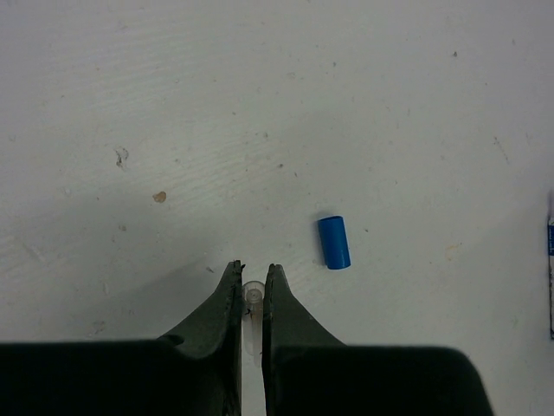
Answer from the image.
How do the point at <472, 36> and the point at <24, 189> compare, which is closer to the camera?
A. the point at <24, 189>
B. the point at <472, 36>
A

From the viewpoint of this shot, is the point at <29, 229> under 95 millimetres away?
A. No
B. Yes
A

Compared with the point at <340, 280>, is the point at <109, 211> farther from the camera?
A. Yes
B. No
B

Give the depth of the point at <31, 115> relative to the camera.
A. 154 millimetres
B. 86 millimetres
A

Find the distance between the point at <14, 311> and the camera.
A. 710 millimetres
B. 328 millimetres
C. 151 millimetres
D. 70 millimetres
C

